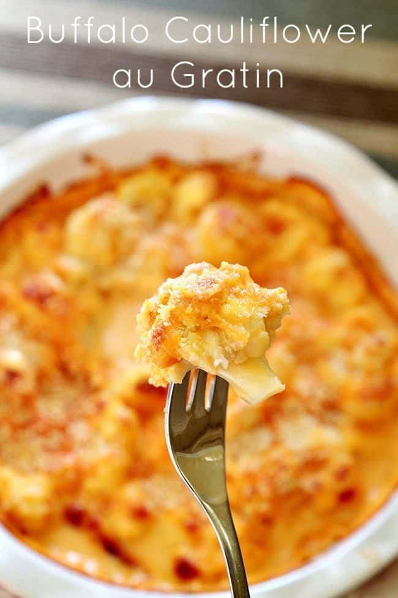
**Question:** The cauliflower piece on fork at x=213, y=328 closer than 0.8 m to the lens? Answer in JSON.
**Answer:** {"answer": true}

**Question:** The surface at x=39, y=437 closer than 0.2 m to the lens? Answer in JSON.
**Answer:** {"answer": false}

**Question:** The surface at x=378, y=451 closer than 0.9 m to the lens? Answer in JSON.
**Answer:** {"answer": true}

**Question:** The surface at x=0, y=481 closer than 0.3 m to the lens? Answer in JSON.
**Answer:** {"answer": false}

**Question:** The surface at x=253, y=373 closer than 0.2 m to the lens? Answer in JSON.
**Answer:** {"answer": false}

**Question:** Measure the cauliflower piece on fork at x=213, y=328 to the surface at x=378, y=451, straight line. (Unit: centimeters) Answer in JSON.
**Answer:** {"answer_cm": 18.9}

